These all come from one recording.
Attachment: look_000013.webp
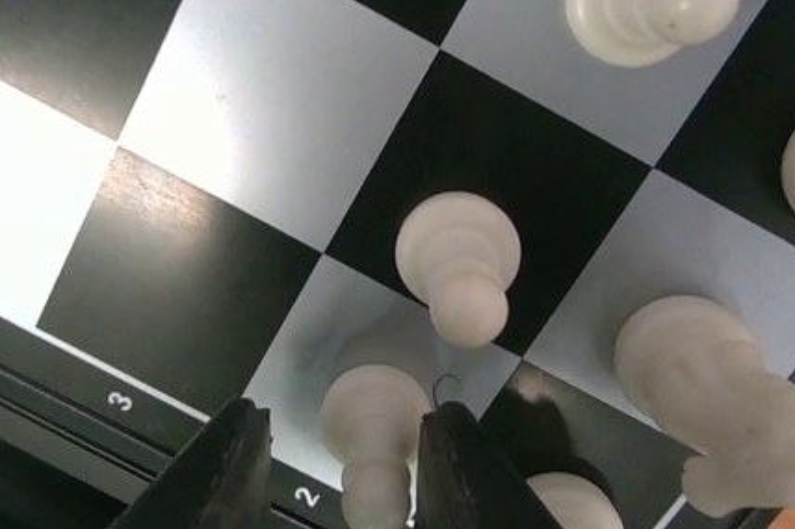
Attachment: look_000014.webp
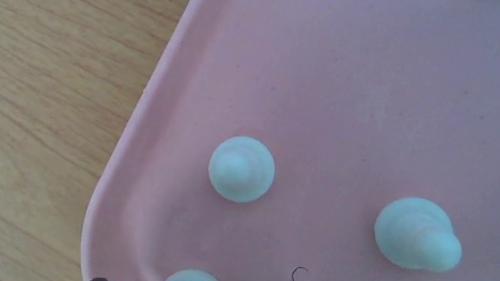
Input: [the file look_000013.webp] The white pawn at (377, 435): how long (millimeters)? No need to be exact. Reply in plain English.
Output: The overall length of the white pawn at (377, 435) works out to 22 millimetres.
